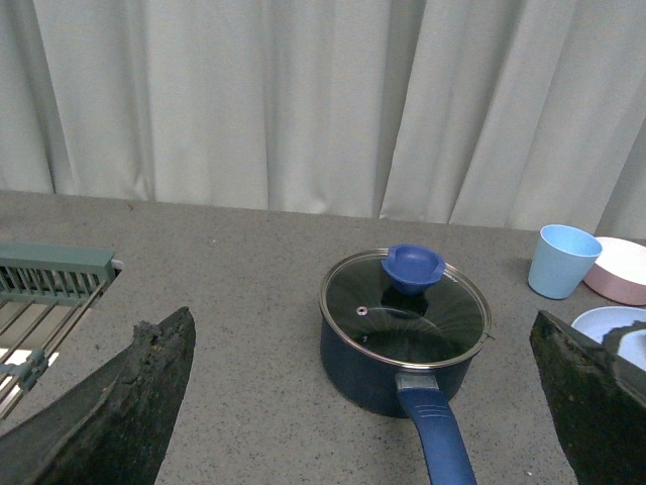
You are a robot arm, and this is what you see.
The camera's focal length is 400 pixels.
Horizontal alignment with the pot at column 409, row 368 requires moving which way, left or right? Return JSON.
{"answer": "right"}
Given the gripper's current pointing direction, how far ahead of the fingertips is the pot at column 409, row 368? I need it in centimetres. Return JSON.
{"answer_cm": 16.0}
